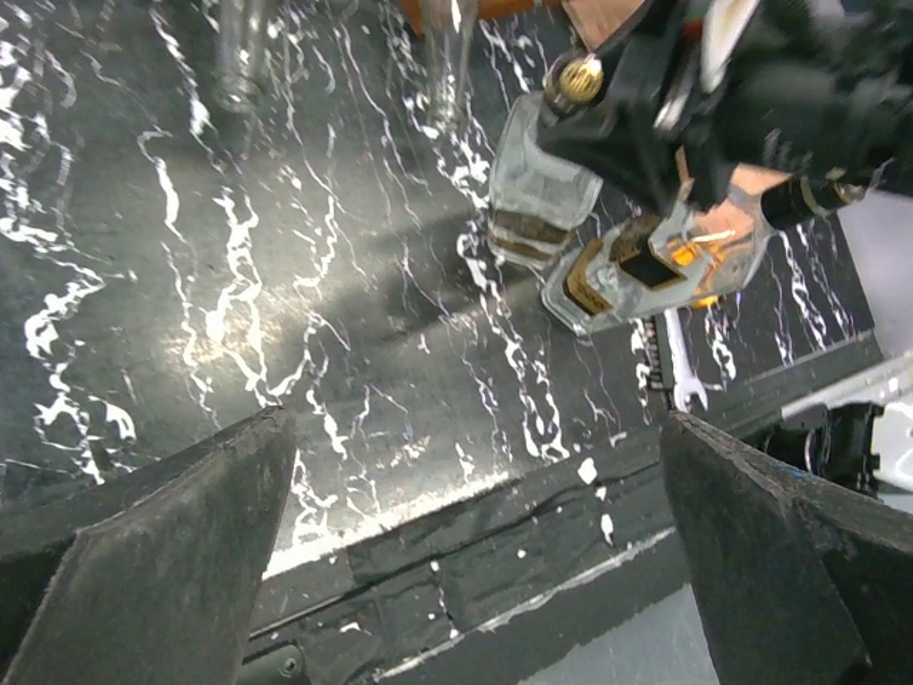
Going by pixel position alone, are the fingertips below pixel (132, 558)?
no

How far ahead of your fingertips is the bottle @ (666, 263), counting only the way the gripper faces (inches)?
9.4 inches

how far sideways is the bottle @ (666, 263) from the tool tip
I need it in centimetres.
12.8 centimetres right

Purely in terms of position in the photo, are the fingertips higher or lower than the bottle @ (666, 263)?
lower

